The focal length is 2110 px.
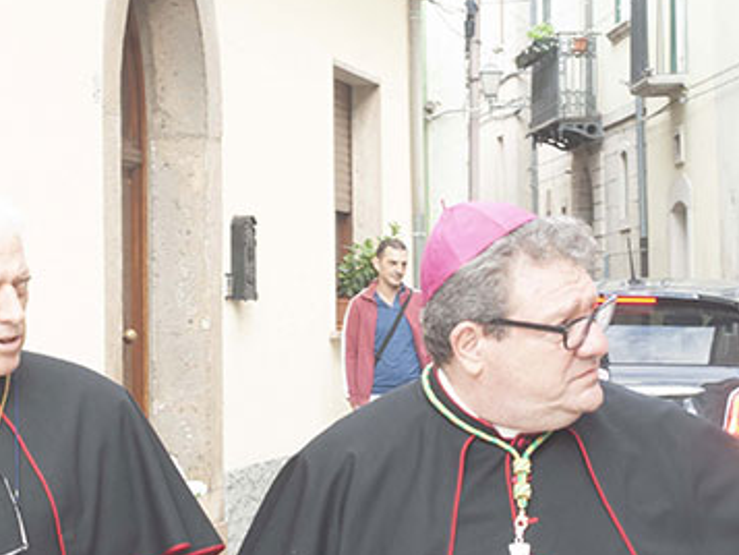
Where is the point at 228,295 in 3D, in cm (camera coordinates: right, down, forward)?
(-77, 10, 1150)

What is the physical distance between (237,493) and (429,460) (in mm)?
8484

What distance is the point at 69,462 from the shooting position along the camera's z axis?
367 centimetres

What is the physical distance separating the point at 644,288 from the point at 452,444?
7.42 meters

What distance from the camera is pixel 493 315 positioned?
315 cm

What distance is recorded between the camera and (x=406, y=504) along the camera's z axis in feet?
10.5

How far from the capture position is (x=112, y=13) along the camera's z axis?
9.69m

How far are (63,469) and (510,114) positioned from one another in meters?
35.0

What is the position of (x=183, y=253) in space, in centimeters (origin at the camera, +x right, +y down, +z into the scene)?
(-98, -13, 1112)

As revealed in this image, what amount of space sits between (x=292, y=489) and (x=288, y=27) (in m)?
9.90

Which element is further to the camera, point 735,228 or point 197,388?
point 735,228

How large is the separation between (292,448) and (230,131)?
2.10m

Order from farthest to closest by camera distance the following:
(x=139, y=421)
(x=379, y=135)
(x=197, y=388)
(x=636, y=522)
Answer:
(x=379, y=135), (x=197, y=388), (x=139, y=421), (x=636, y=522)

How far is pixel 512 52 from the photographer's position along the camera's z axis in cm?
4111

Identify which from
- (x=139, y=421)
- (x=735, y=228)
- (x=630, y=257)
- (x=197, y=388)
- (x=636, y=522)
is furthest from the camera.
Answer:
(x=630, y=257)

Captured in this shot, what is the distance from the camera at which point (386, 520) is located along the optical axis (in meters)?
3.19

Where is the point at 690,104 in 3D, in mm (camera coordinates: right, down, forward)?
(3819, -2053, 25507)

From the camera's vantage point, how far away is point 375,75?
15.3 meters

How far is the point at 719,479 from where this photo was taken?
3.17 m

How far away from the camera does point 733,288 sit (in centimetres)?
1070

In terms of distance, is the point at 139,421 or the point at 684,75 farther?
the point at 684,75

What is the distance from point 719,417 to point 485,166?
3264 centimetres

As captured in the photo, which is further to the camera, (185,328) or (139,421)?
(185,328)
